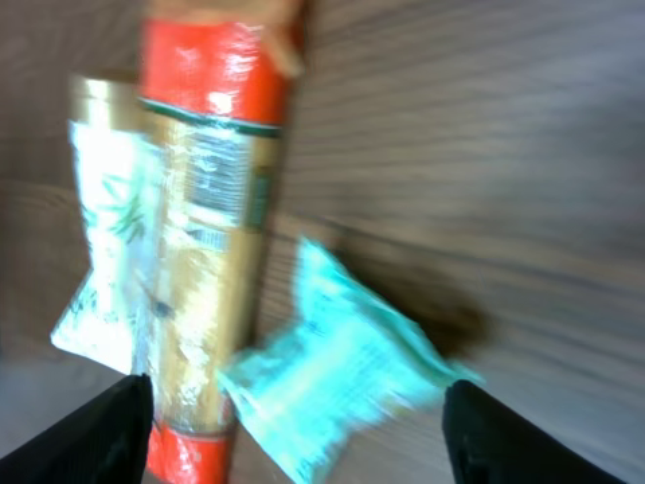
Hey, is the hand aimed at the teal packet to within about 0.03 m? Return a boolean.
False
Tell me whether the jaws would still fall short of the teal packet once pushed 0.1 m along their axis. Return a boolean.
False
